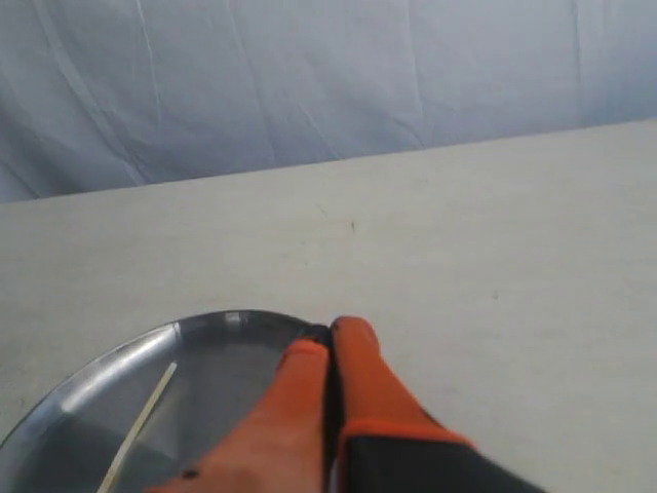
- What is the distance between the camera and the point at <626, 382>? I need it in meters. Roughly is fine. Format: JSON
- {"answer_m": 0.34}
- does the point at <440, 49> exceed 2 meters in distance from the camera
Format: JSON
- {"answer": false}
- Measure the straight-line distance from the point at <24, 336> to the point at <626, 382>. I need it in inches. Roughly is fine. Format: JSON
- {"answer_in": 20}
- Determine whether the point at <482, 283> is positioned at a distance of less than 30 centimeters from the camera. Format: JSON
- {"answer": false}
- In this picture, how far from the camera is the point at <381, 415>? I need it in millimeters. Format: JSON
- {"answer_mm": 77}
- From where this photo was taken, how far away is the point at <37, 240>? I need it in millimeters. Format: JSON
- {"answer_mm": 650}
